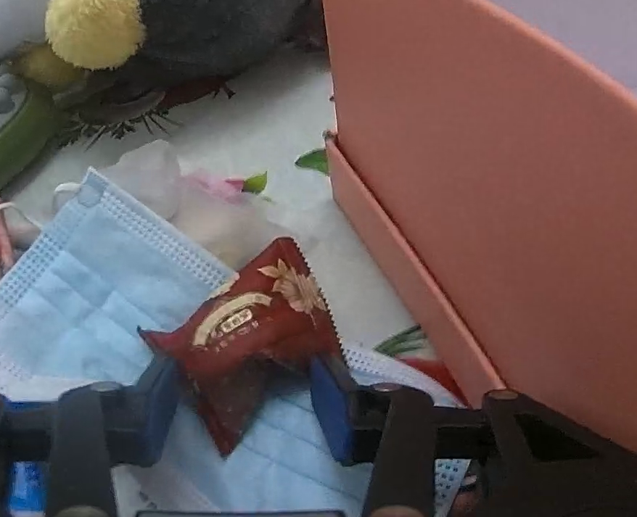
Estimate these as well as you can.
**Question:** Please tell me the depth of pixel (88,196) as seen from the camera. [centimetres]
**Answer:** 19.0 centimetres.

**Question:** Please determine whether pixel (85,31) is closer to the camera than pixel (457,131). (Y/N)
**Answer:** N.

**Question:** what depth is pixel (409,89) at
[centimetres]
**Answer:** 13.9 centimetres.

